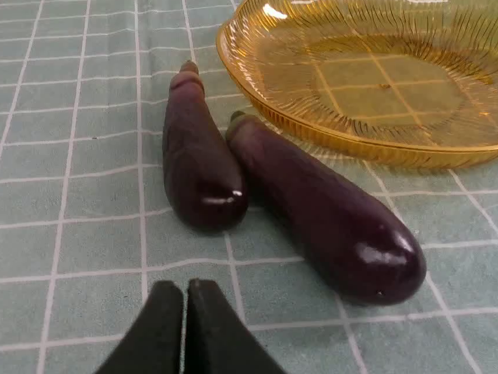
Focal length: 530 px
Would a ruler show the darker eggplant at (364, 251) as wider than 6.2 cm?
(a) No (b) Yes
a
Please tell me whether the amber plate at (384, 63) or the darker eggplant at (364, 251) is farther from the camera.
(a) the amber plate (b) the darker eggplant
a
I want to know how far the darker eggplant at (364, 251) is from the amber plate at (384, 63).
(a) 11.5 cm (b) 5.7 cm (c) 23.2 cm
c
